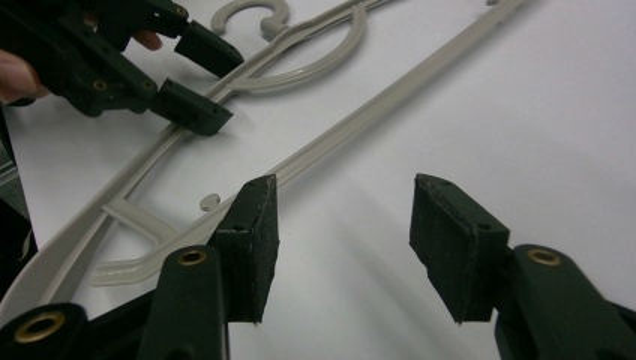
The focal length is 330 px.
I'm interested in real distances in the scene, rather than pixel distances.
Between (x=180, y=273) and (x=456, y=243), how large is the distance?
0.06 m

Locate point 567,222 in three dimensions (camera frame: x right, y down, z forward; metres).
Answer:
(0.112, 0.019, 0.145)

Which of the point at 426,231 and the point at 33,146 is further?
the point at 33,146

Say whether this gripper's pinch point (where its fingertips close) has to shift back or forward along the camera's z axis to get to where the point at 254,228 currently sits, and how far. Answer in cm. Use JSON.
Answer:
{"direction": "back", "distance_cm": 3.8}

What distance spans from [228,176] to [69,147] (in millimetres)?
119

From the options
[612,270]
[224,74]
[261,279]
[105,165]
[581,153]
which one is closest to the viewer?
[261,279]

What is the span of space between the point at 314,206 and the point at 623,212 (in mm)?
140

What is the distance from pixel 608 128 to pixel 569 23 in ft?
0.30

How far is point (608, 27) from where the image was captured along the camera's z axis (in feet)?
0.68

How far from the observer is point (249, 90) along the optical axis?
0.715ft

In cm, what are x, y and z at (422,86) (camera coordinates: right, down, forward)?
(6.5, -5.8, 20.3)

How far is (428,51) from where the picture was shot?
0.22 m

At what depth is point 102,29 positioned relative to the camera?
0.626ft

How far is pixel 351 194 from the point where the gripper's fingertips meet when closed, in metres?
0.06

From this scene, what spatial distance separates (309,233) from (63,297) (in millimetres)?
126

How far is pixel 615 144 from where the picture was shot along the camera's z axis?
0.534ft

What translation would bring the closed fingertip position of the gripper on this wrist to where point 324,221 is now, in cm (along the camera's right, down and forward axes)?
(-0.5, 1.4, 4.9)

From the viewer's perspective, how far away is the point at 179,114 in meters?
0.19

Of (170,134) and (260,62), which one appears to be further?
(260,62)

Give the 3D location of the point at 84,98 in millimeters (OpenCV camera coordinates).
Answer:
(-110, -39, 153)

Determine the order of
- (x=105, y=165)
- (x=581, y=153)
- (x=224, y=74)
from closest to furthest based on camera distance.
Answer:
1. (x=581, y=153)
2. (x=105, y=165)
3. (x=224, y=74)

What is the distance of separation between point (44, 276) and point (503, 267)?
0.20 metres

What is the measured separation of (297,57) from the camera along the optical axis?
0.769 feet

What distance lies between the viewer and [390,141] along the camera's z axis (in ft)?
0.60

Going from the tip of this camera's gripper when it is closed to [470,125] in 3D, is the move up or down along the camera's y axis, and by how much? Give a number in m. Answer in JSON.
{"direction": "up", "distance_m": 0.037}

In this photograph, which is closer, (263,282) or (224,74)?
(263,282)

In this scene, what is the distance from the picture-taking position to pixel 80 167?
203 millimetres
